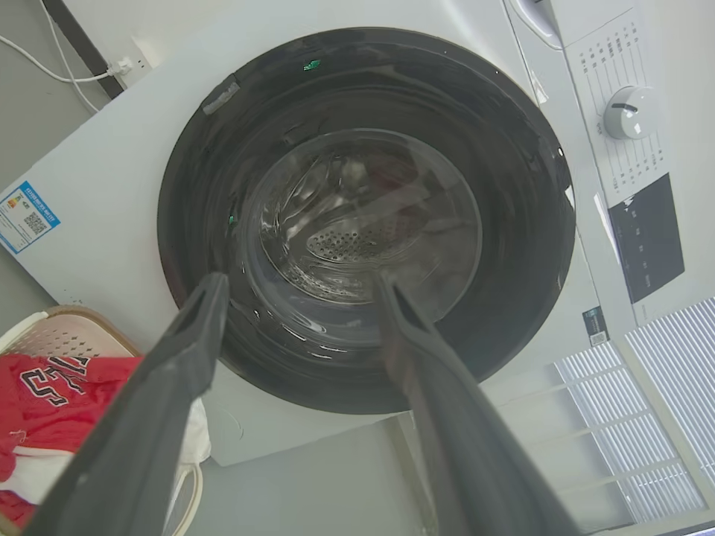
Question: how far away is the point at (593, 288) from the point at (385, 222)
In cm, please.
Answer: about 29 cm

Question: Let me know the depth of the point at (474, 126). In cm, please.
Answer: about 39 cm

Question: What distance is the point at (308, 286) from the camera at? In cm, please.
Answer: about 57 cm

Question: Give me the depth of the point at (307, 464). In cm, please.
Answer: about 103 cm

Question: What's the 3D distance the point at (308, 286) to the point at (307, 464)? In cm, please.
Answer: about 70 cm

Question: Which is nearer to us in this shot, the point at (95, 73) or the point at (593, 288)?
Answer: the point at (593, 288)

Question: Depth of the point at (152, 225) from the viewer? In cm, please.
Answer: about 46 cm

